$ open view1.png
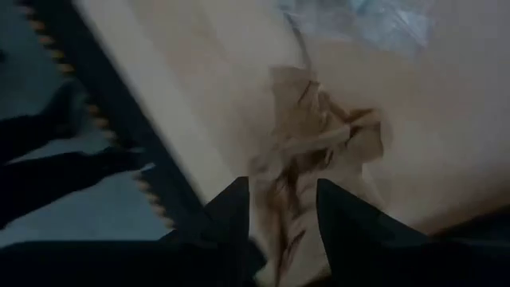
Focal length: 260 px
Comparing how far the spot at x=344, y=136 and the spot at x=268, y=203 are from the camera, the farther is the spot at x=268, y=203.
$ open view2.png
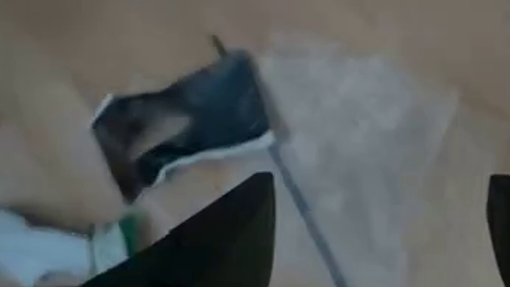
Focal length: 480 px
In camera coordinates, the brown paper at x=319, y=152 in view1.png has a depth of 17.4cm.
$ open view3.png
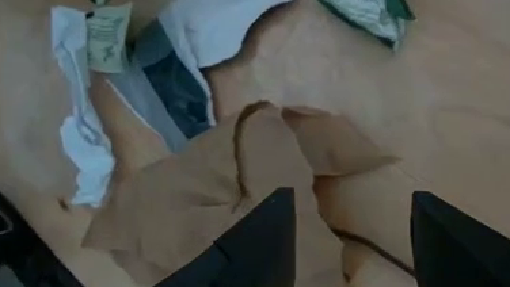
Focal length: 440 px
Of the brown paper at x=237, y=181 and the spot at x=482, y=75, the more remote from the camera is the brown paper at x=237, y=181.
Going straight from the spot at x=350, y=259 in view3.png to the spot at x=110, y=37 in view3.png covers 16.3cm.
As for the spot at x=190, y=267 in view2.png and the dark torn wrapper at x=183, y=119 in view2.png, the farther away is the dark torn wrapper at x=183, y=119 in view2.png.
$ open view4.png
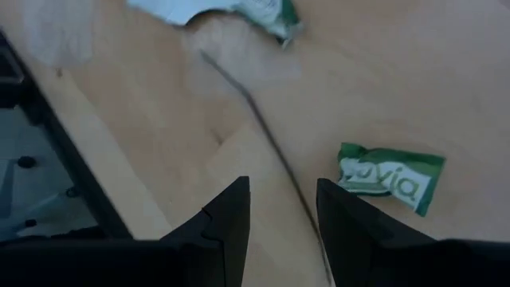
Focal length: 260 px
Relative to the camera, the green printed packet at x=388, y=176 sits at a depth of 13.0cm.
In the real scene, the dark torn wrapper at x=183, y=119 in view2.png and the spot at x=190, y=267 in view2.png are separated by 16.9cm, point to point.
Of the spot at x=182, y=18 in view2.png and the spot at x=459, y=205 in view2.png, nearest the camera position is the spot at x=459, y=205 in view2.png.
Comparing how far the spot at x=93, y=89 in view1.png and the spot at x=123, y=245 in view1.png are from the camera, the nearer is the spot at x=123, y=245 in view1.png.
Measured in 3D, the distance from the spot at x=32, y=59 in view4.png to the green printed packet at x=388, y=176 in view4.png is 29.3cm.
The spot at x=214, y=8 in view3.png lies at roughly 21.2cm from the camera.
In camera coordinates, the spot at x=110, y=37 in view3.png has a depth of 23.7cm.
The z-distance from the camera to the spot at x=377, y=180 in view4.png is 13.2cm.
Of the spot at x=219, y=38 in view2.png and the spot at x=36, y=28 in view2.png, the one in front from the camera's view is the spot at x=219, y=38 in view2.png.
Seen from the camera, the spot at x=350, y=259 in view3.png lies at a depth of 18.4cm.
